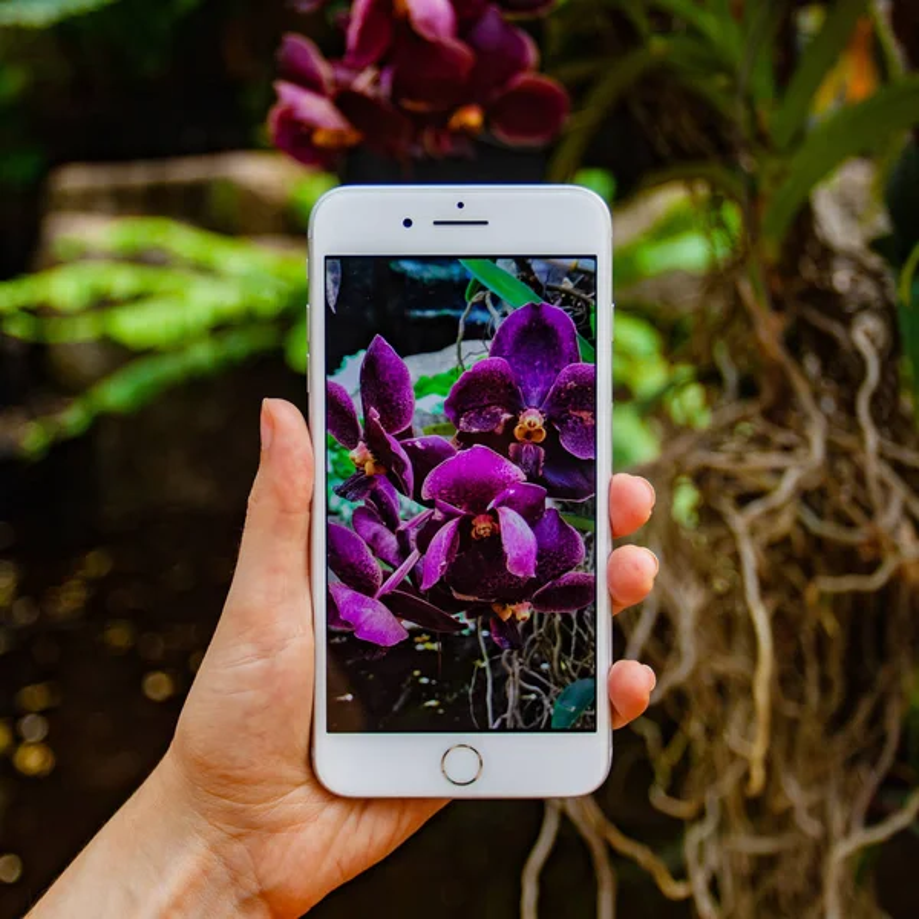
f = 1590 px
Q1. How far is the white iphone at (461, 489) to the point at (569, 538)?
Options: 0.6 inches | 1.2 inches | 2.3 inches
A1. 1.2 inches

Q2. Give me the range from the camera to the white phone frame.
Options: 27.2 inches | 16.3 inches
A2. 16.3 inches

Q3. Looking at this photo, what's the depth of the white iphone?
Options: 25.9 inches | 16.1 inches
A3. 16.1 inches

Q4. Any idea how far the point at (380, 285) is from the white phone frame at (497, 236)?
Options: 5.6 inches | 2.7 inches | 1.3 inches | 11.7 inches
A4. 1.3 inches

Q5. How far off is the point at (380, 285) from whoever took this picture?
Options: 55.9 inches | 8.8 inches | 30.1 inches | 16.3 inches
A5. 16.3 inches

Q6. The point at (279, 762) — depth?
Options: 47.4 inches | 15.9 inches | 9.3 inches | 27.5 inches
A6. 15.9 inches

